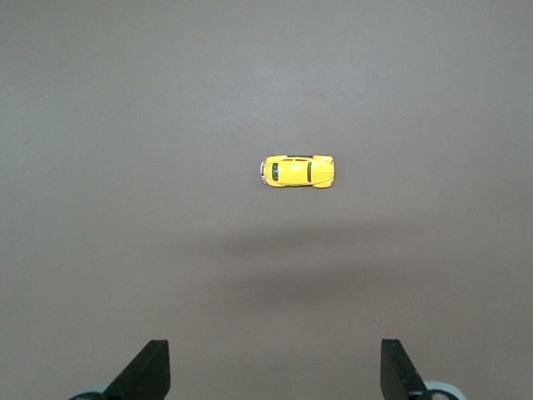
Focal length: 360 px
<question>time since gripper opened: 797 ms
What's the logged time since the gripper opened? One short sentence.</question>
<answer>The gripper opened 797 ms ago.</answer>
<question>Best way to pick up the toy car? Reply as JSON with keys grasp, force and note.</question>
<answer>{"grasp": "pinch across the two long sides", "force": "light", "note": "lift straight up, it may roll if nudged"}</answer>
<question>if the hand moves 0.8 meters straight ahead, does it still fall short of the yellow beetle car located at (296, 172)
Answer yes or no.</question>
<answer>No</answer>
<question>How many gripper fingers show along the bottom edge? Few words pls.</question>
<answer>Two gripper fingers.</answer>
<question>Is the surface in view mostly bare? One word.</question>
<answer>Yes</answer>
